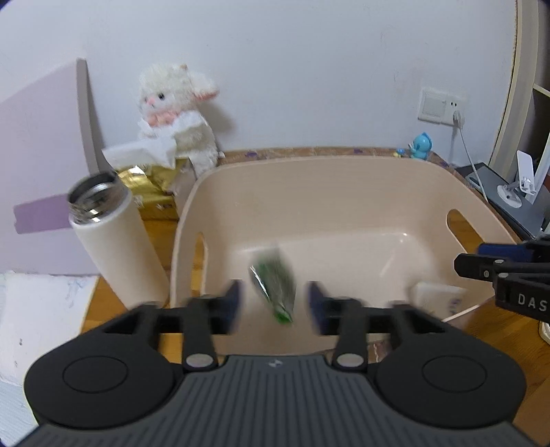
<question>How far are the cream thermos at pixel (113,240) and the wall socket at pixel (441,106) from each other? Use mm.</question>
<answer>~744 millimeters</answer>
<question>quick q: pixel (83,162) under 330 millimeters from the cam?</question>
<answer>no</answer>
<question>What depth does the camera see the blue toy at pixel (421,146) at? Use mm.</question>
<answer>~519 millimeters</answer>
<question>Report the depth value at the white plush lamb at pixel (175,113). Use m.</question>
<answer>~0.390 meters</answer>
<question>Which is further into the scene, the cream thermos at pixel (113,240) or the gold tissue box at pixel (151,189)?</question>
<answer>the gold tissue box</answer>
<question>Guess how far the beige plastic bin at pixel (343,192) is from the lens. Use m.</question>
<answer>~0.302 meters</answer>
